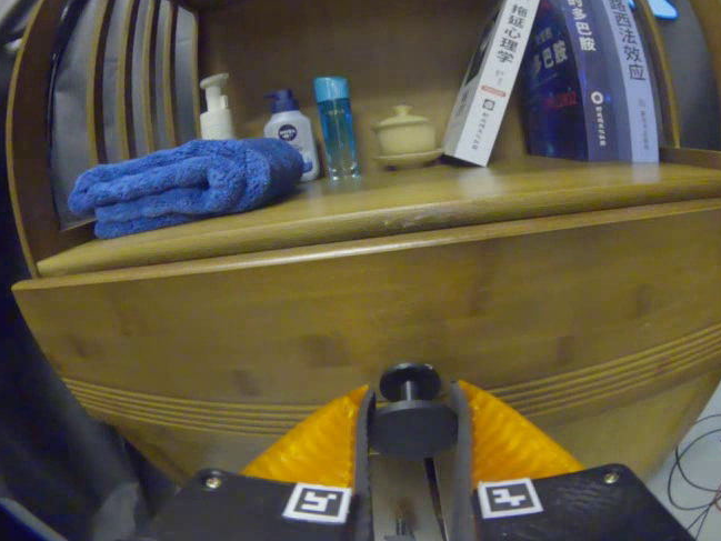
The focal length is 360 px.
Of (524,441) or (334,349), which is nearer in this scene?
(524,441)

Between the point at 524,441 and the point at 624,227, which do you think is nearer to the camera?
the point at 524,441

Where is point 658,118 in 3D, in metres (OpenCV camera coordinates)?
(0.271, -0.162, 0.223)

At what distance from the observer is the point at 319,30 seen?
0.42 metres

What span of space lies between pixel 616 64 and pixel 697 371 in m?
0.31

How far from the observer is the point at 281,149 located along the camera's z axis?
0.967 ft

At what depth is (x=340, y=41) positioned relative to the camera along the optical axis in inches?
16.87

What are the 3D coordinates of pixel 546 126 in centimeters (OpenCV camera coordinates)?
(21.1, -19.3, 35.2)

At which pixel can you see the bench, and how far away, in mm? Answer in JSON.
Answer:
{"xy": [406, 211], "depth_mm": 165}

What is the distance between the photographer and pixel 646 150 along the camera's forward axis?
240 millimetres

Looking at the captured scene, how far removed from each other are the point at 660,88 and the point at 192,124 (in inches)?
22.26

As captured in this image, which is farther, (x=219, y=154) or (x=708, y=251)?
(x=219, y=154)

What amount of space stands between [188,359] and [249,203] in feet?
0.40

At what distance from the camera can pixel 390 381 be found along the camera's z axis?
157mm

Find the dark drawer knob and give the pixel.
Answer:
[411,386]

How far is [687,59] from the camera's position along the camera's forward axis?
384 millimetres

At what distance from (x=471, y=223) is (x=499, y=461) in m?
0.12

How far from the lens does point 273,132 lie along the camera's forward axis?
417mm

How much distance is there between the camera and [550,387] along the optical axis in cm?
17.0
